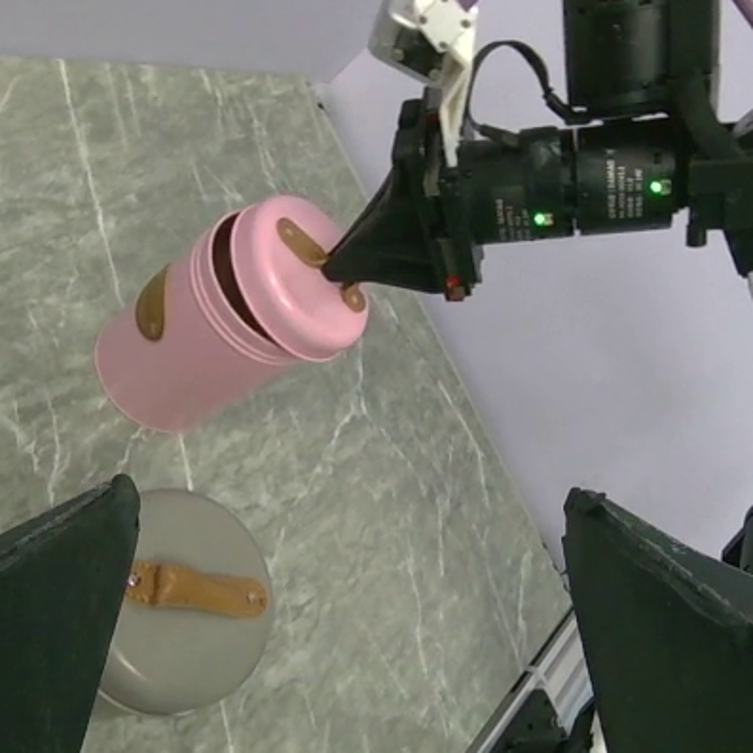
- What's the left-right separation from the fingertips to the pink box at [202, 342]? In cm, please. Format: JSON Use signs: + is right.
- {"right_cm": -11.0}
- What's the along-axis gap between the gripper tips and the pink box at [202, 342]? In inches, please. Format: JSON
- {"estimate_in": 10.0}
